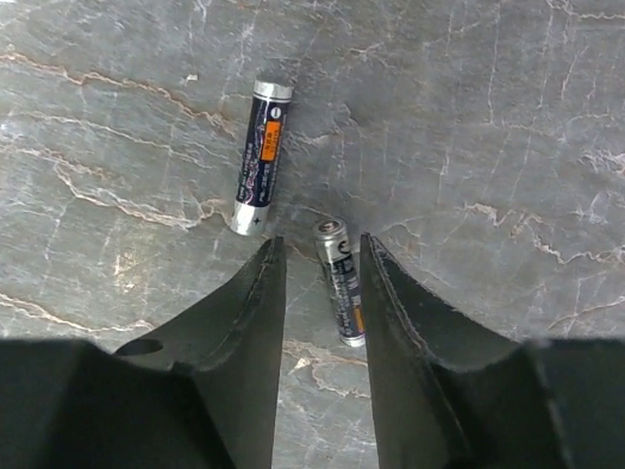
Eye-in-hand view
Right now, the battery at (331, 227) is 0.6 cm from the gripper tips.
